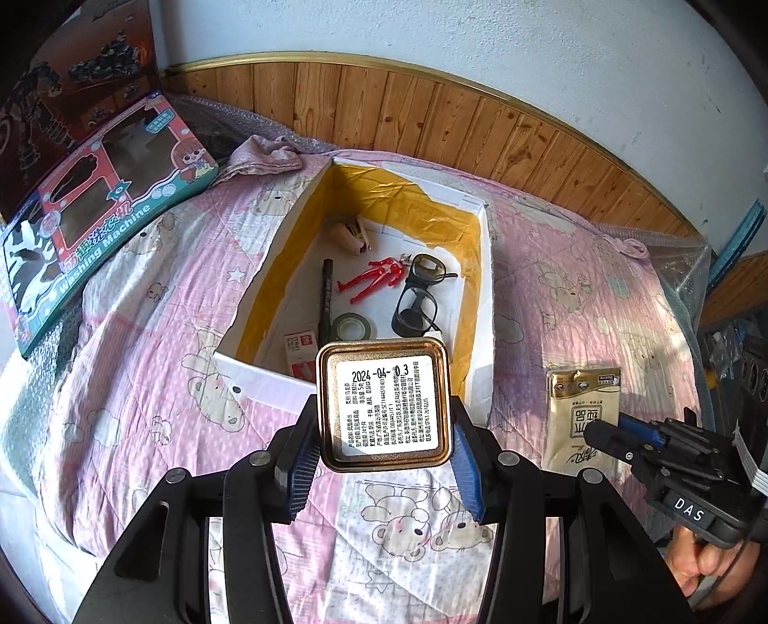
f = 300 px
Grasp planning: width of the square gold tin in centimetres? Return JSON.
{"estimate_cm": 4.6}

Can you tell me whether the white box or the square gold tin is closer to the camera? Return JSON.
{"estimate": "square gold tin"}

